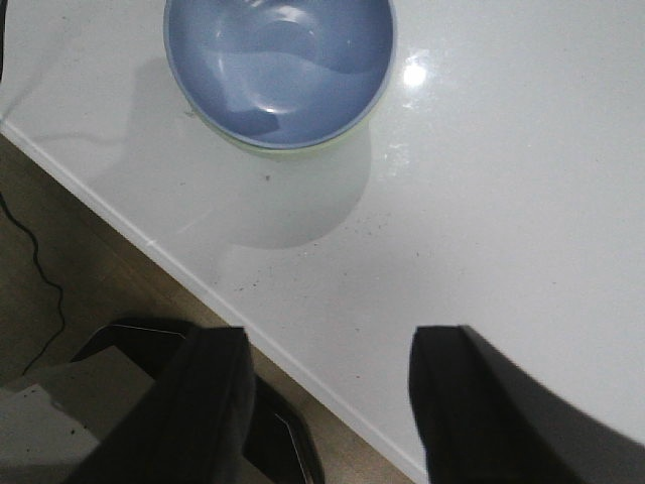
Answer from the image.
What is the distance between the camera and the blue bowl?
36.1 cm
